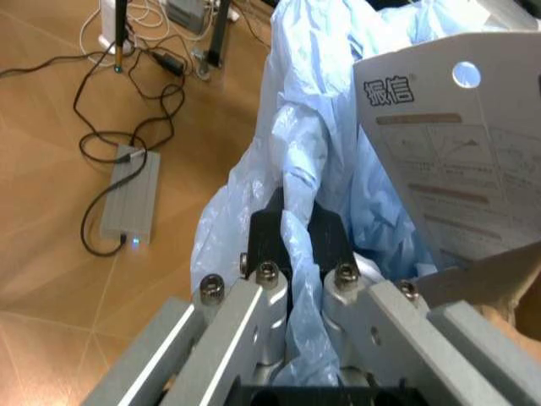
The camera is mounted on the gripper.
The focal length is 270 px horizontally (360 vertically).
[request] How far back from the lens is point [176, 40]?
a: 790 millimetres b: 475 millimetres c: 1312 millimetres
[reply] c: 1312 millimetres
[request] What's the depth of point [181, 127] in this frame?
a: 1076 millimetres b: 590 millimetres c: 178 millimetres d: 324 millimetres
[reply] a: 1076 millimetres
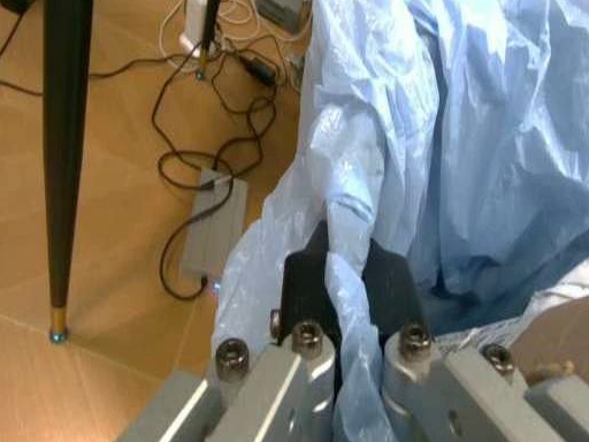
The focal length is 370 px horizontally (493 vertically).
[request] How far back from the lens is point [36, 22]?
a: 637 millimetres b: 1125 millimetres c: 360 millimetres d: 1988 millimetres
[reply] b: 1125 millimetres
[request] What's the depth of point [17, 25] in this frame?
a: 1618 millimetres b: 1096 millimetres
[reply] b: 1096 millimetres
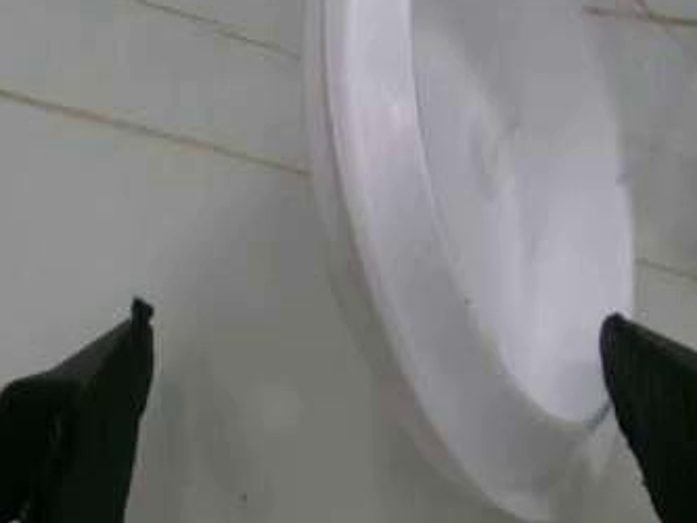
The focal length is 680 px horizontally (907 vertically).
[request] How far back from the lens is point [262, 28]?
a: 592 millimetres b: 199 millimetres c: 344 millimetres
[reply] b: 199 millimetres
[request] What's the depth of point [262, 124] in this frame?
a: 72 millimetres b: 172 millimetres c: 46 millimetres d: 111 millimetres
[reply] b: 172 millimetres
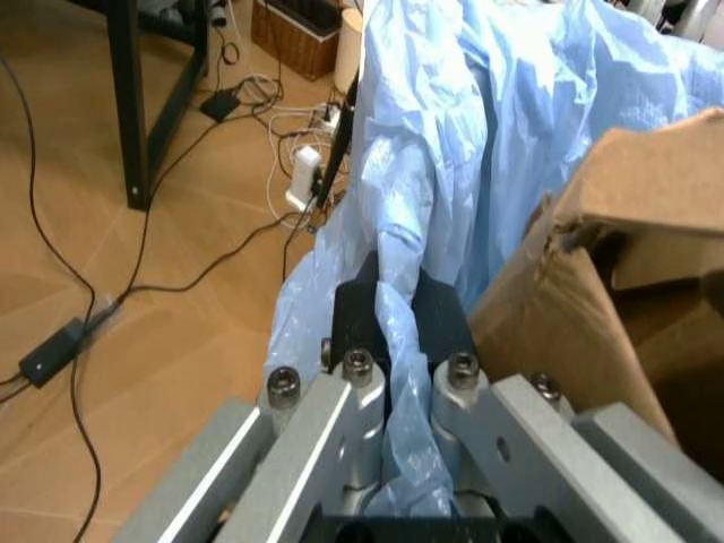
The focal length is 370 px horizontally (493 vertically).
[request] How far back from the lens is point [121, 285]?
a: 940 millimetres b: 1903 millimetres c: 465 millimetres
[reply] a: 940 millimetres
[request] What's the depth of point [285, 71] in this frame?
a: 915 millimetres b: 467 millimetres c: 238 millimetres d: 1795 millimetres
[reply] d: 1795 millimetres
